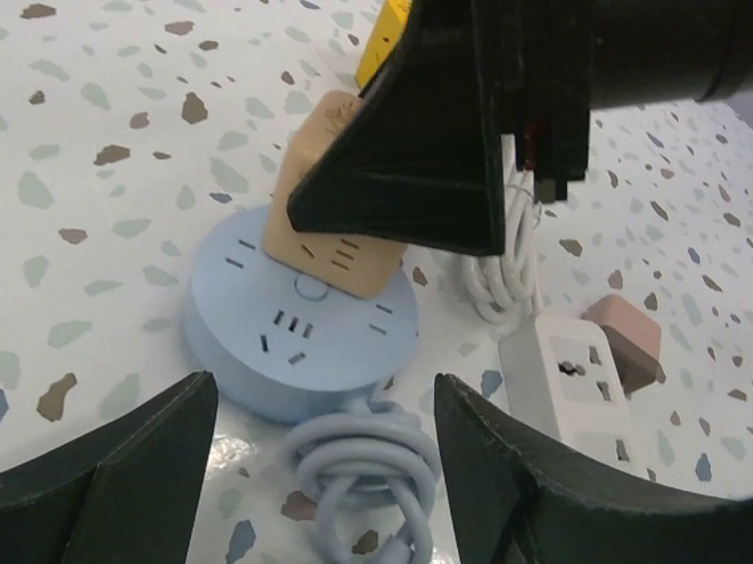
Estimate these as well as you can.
If the photo were rotated 90 degrees clockwise, would the white power strip appear below or above the round blue socket hub? below
Would the round blue socket hub need a longer hook than the yellow cube near [384, 36] to pull it in to the camera? no
Hit the plug sideways toward the farthest side edge of the frame. Which way is that, left or right? left
Suppose a sheet of paper hides the photo's left half. Would most of the white power strip be hidden? no
If the photo were read like a map with north at the top, which of the yellow cube near [384, 36] or the plug would be further south? the plug
Seen from the wrist camera, should the robot steer its gripper left or right to approach the plug? right
